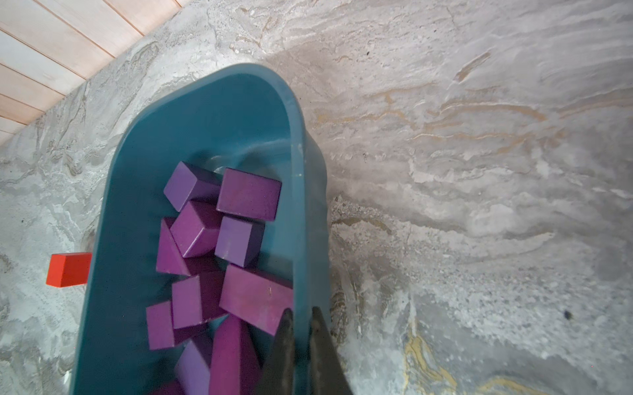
Would it be false to say the purple oblong brick located at 249,192 is to the right of the matte painted orange cube located at 69,268 from the camera's view?
A. no
B. yes
A
Suppose the matte painted orange cube located at 69,268 gets bumped leftward in the photo. Does that move it toward the centre?
A. yes
B. no
B
If you cropped rows off the bottom of the photo one at a time, which of the purple oblong brick located at 249,192 or the matte painted orange cube located at 69,268 would disappear first?
A. the matte painted orange cube
B. the purple oblong brick
A
